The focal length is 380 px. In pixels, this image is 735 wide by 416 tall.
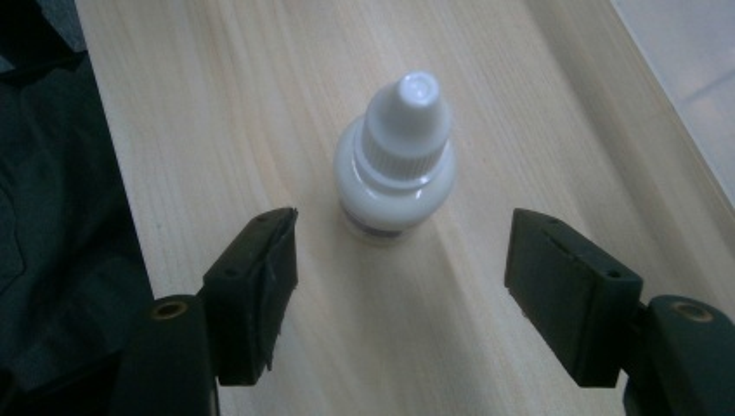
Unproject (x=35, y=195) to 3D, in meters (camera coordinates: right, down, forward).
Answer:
(-0.153, -0.006, 0.172)

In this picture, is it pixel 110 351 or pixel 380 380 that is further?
pixel 110 351

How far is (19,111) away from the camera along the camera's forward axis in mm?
185

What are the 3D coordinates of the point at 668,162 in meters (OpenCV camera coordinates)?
(0.118, -0.018, 0.146)

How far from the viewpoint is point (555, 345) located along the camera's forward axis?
79mm

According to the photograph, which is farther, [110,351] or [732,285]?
[110,351]

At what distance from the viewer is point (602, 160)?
14.6 cm

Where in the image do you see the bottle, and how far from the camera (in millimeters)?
[397,163], 81 millimeters

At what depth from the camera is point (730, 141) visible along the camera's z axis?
148 millimetres

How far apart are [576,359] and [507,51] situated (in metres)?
0.126

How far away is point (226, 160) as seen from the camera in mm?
144

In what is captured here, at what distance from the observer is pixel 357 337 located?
13.3 centimetres

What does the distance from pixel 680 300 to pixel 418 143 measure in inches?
2.12

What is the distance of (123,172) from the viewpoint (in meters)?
0.142

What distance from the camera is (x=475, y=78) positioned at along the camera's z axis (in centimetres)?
15.2

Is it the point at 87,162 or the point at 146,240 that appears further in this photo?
the point at 87,162

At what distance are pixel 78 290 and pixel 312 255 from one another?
0.130 m
